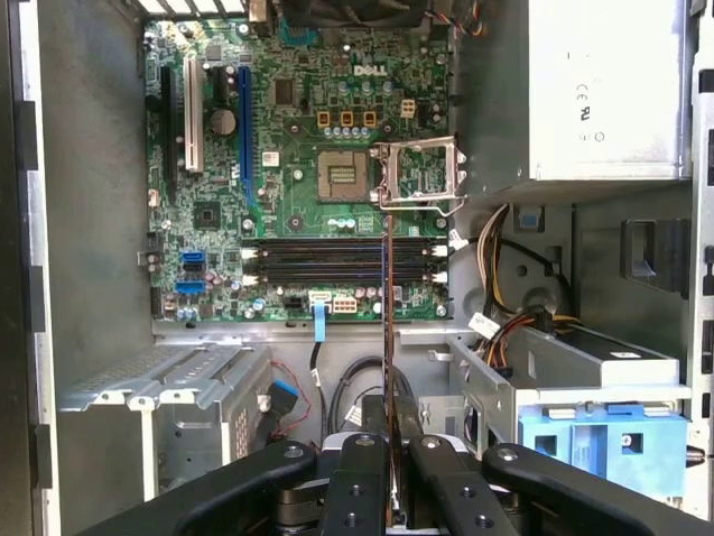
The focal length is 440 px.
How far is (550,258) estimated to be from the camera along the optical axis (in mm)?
375

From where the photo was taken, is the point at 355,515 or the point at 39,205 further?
the point at 39,205

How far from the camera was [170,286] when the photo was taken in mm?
360

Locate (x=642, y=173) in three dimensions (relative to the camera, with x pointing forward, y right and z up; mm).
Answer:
(221, 144, 48)

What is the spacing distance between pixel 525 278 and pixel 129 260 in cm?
31.7

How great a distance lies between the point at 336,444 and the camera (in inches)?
4.77

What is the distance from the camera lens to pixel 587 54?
0.715ft

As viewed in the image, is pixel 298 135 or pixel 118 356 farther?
pixel 298 135

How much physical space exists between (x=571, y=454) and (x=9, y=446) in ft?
0.887

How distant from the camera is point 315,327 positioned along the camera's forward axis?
34.7 cm

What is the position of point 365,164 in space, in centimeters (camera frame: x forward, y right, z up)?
(35.7, 0.7, 8.3)

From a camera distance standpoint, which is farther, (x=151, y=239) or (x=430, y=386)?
(x=430, y=386)

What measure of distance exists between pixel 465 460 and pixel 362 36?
0.339 meters

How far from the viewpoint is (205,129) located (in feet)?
1.170

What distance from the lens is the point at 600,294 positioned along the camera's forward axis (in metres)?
0.327

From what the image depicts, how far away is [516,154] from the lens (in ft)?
0.778

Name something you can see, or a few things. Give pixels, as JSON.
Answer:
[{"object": "ram", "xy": [389, 325]}]

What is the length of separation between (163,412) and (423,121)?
327mm
